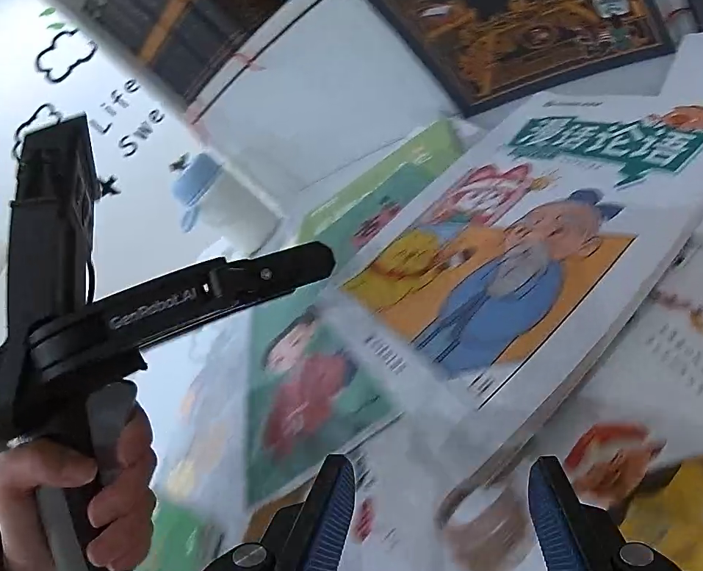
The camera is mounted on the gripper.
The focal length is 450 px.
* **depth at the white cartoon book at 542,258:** 17 centimeters
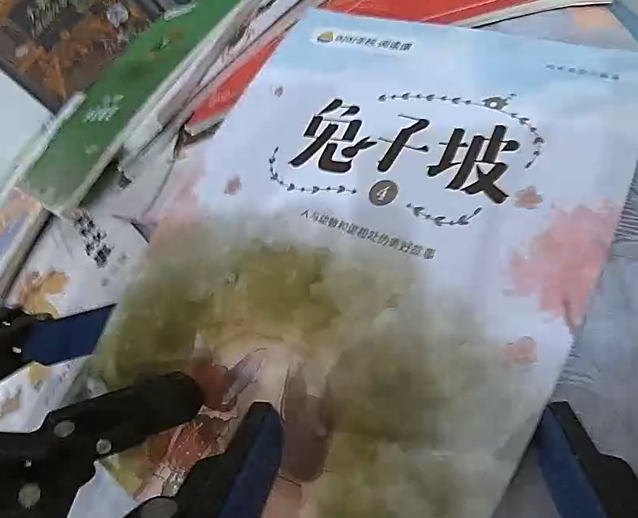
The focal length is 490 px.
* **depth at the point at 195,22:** 34 centimeters
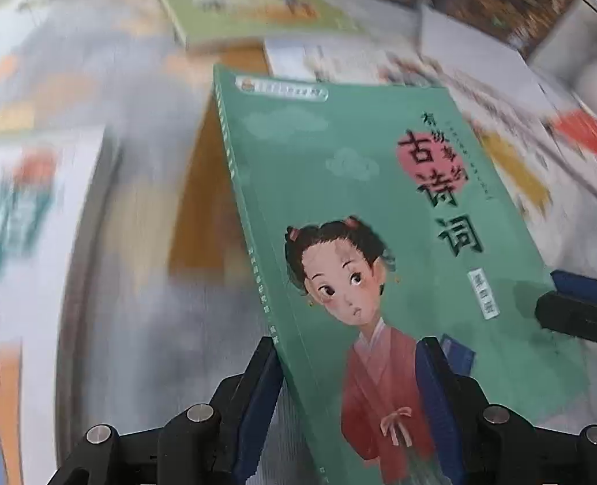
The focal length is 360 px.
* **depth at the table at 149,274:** 15 centimeters
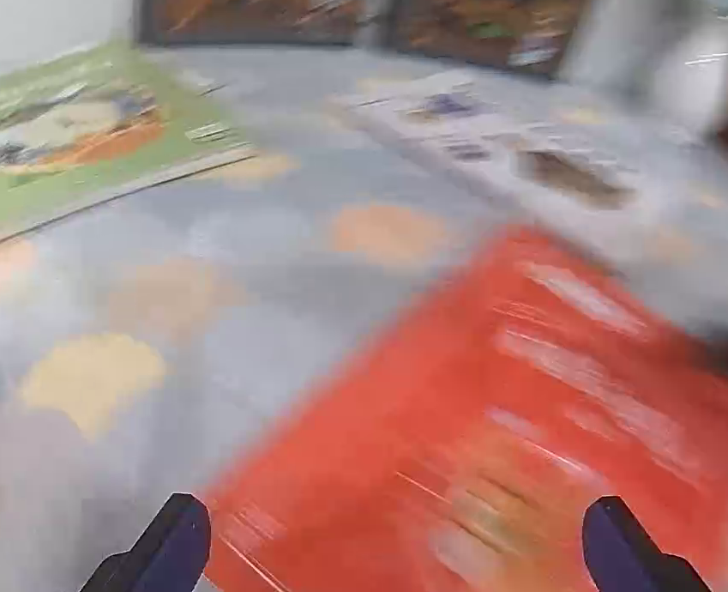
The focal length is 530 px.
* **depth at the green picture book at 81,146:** 26 centimeters
